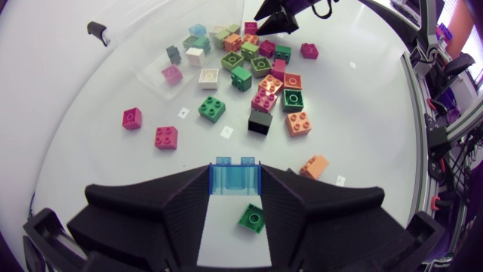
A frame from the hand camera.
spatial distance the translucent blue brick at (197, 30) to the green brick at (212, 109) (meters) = 0.130
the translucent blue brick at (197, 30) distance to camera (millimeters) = 240
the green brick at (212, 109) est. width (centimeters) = 3.5
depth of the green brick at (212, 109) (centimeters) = 26.2
